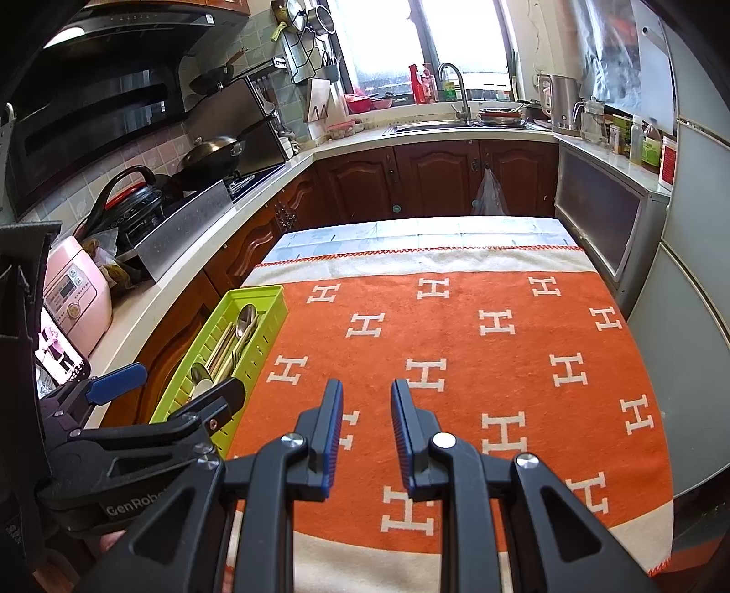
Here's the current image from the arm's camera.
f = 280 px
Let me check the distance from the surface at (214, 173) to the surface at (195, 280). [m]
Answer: The distance is about 0.520 m.
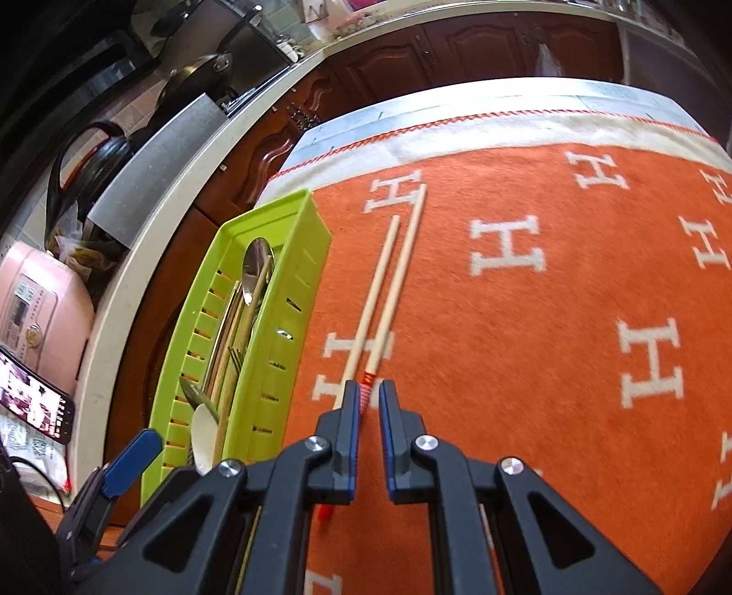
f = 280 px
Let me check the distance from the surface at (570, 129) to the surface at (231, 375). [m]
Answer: The distance is about 0.370 m.
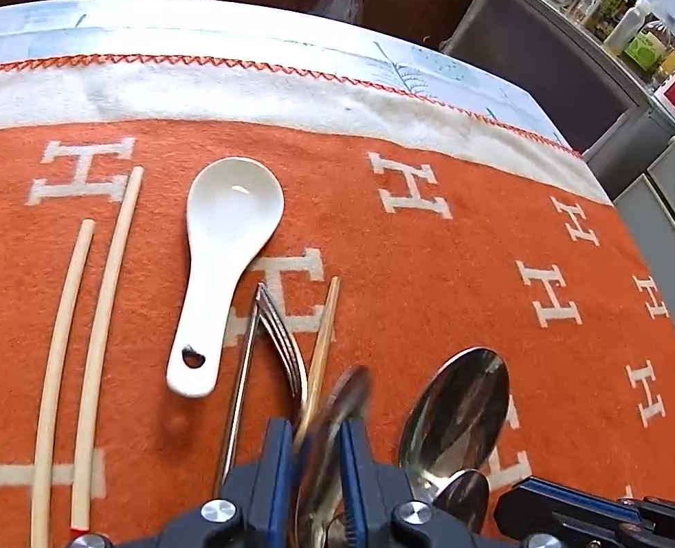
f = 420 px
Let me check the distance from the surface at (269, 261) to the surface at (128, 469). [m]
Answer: The distance is about 0.099 m.
